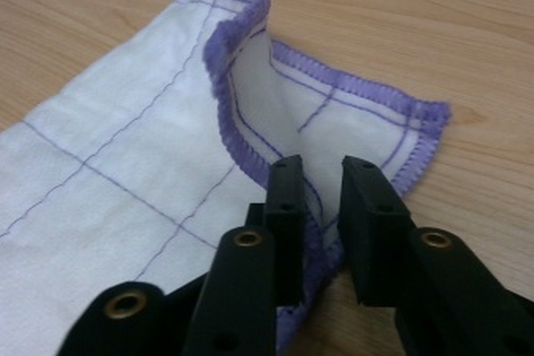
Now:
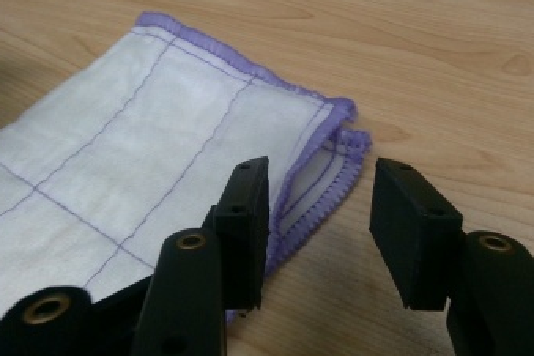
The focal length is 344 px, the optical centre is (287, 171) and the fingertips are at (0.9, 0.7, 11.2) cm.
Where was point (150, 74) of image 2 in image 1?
[197, 44]
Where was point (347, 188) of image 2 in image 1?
[424, 165]
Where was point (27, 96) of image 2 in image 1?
[66, 70]
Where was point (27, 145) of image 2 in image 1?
[72, 118]
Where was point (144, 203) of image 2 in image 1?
[204, 181]
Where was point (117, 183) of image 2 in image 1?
[172, 159]
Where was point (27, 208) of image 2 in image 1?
[77, 184]
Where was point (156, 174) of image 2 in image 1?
[215, 150]
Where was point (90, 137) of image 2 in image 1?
[139, 111]
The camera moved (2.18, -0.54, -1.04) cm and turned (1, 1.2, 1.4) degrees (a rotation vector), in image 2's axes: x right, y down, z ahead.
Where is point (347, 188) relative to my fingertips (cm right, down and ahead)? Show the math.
Match in image 1: (424, 165)
Lens distortion: small
Corrected for the turn = (424, 165) rotated by (-1, -1.2, -1.4) degrees = (416, 168)
Disparity in x = 416 − 347 = 69 px
Pixels from centre = 416 − 287 = 129 px
Depth = (focal length × move right − pixels from centre × move ahead) / disparity = (344 × 2.18 − 129 × (-1.04)) / 69 = (749.92 − (-134.16)) / 69 = 884.08 / 69 = 12.8 cm
Right of the camera = (x − centre x) × depth / focal length = (347 − 287) × 12.8 / 344 = 2.2 cm
Down from the camera = (y − centre y) × depth / focal length = (188 − 171) × 12.8 / 344 = 0.6 cm
Offset = (right, down, depth) − fingertips = (2.2, 0.6, 12.8) − (0.9, 0.7, 11.2) = (1.3, -0.1, 1.6) cm
Between the fingers? maybe
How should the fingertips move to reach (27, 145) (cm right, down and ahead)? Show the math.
Match in image 1: (72, 118)
Lens distortion: small
Corrected for the turn = (72, 118) rotated by (-1, -1.2, -1.4) degrees = (61, 129)
Disparity in x = 61 − 27 = 34 px
Pixels from centre = 61 − 287 = -226 px
Depth = (focal length × move right − pixels from centre × move ahead) / disparity = (344 × 2.18 − (-226) × (-1.04)) / 34 = (749.92 − 235.04) / 34 = 514.88 / 34 = 15.1 cm
Right of the camera ≈ -11.6 cm
Down from the camera ≈ -1.1 cm
Offset = (right, down, depth) − fingertips = (-11.6, -1.1, 15.1) − (0.9, 0.7, 11.2) = (-12.5, -1.8, 3.9) cm
Between the fingers? no
